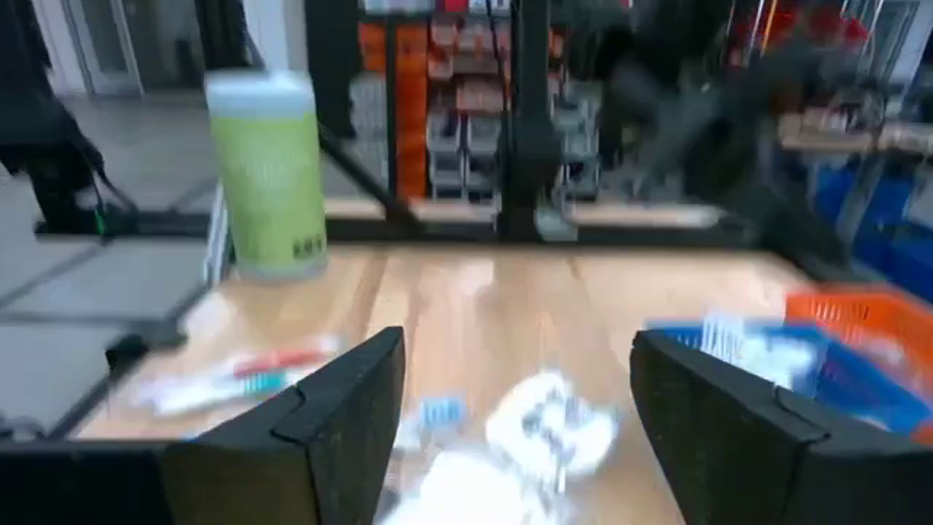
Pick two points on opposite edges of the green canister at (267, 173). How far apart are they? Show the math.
Actual size ≈ 9.9 cm
Edge pixels: (223, 178), (320, 169)
Size in the image = √((320 − 223)² + (178 − 169)²) = 97 px
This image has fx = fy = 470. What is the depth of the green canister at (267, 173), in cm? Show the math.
Distance from the camera = focal length × actual size / size in the image = 470 × 9.9 / 97 = 48.0 cm
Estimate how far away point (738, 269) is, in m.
0.620
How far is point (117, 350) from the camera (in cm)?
41.0
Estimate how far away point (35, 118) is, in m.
0.531
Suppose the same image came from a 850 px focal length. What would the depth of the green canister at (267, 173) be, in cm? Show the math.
Distance from the camera = focal length × actual size / size in the image = 850 × 9.9 / 97 = 86.8 cm
